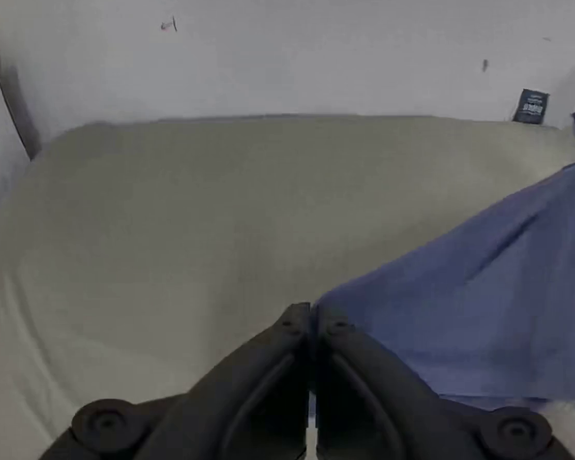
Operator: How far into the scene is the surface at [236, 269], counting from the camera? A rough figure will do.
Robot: Somewhere near 43 centimetres.
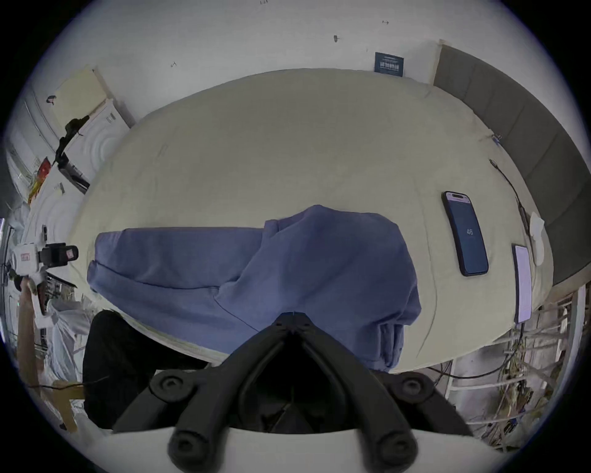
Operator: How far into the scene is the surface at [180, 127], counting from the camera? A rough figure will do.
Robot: Somewhere near 45 centimetres.
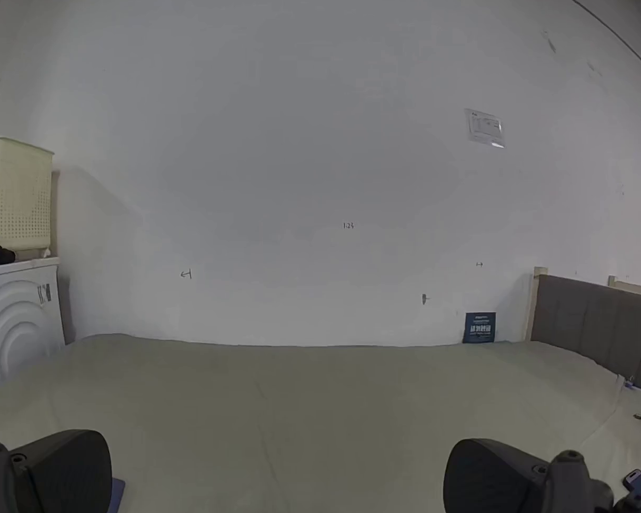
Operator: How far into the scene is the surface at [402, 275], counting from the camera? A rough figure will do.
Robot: Somewhere near 119 centimetres.
